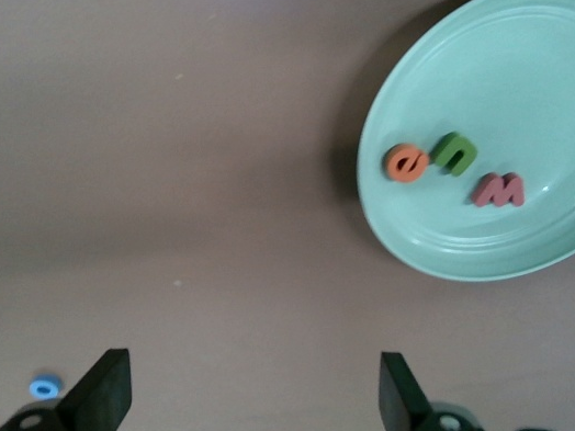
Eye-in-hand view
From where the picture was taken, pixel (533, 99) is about 26.4 cm away.
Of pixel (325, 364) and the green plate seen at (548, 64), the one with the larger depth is pixel (325, 364).
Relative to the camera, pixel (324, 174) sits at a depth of 28.9 cm.
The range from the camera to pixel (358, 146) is 27.9 cm.
